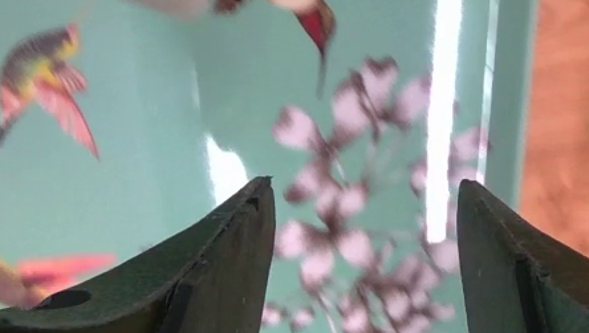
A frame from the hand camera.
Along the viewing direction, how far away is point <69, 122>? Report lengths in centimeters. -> 24 centimeters
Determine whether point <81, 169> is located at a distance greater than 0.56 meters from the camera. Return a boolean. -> false
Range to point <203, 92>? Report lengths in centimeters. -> 24 centimeters
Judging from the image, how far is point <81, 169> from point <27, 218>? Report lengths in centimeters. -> 3 centimeters
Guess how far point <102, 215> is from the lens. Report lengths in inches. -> 10 inches
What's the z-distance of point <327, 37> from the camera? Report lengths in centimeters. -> 24 centimeters
